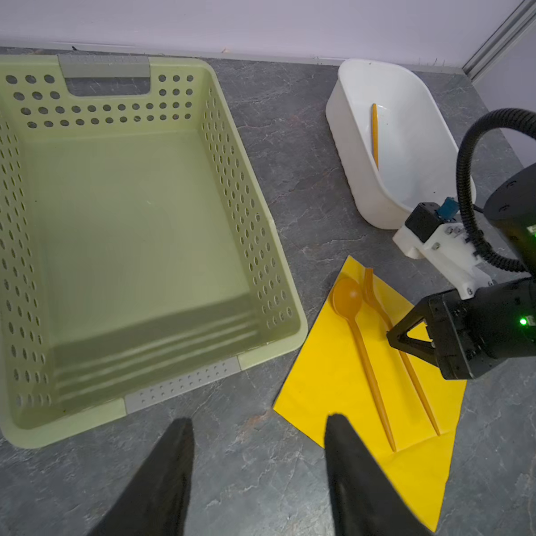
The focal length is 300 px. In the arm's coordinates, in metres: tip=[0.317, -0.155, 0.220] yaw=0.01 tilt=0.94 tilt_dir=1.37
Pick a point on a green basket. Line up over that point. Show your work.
Green basket: pixel (143, 296)
Spot straight below the gripper: (187, 426)
Gap right in the image ≈ -0.054 m
Gap up in the image ≈ 0.109 m
Image right, in the arm's axes = (cos(yaw), sin(yaw)) = (cos(0.01), sin(0.01)) = (1.000, 0.010)
Image up, in the arm's axes = (-sin(yaw), cos(yaw)) = (-0.010, 1.000)
Move = gap right × image right + gap up × image up = -0.054 × (1.000, 0.010) + 0.109 × (-0.010, 1.000) = (-0.055, 0.108) m
New position = tip + move = (0.317, -0.155) + (-0.055, 0.108) = (0.262, -0.047) m
Distance to move = √((-0.055)² + 0.108²) = 0.121 m
Lined up before the move (within 0.02 m)? 0.121 ≥ 0.02, so no
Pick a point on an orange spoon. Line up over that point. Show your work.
Orange spoon: pixel (345, 291)
Spot straight below the gripper: (187, 426)
Gap right in the image ≈ 0.168 m
Gap up in the image ≈ 0.129 m
Image right, in the arm's axes = (cos(yaw), sin(yaw)) = (cos(0.01), sin(0.01)) = (1.000, 0.010)
Image up, in the arm's axes = (-sin(yaw), cos(yaw)) = (-0.010, 1.000)
Move = gap right × image right + gap up × image up = 0.168 × (1.000, 0.010) + 0.129 × (-0.010, 1.000) = (0.167, 0.131) m
New position = tip + move = (0.317, -0.155) + (0.167, 0.131) = (0.484, -0.024) m
Distance to move = √(0.167² + 0.131²) = 0.212 m
Lined up before the move (within 0.02 m)? 0.212 ≥ 0.02, so no
